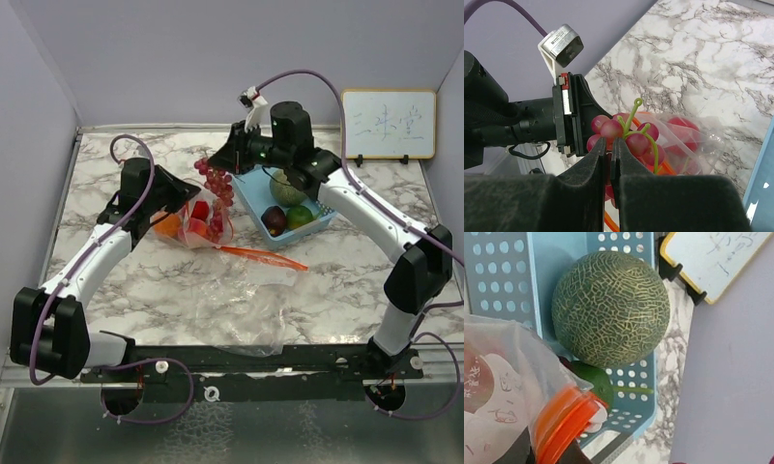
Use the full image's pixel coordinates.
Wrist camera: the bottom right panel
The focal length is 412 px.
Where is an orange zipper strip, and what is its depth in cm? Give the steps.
Location: (566, 419)
Edge pixels: (535, 457), (588, 391)
Size in the image = √((588 - 535)² + (457 - 391)²) = 85 px
Real size ≈ 2.2 cm
Distance = focal length · real size / size in the image = 412 · 2.2 / 85 = 10.7 cm
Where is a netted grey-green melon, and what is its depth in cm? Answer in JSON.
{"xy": [611, 309], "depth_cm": 37.3}
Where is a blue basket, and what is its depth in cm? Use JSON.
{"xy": [541, 234], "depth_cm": 42.1}
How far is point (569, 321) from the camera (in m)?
0.395
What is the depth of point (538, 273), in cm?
42.2
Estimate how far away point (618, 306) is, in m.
0.372
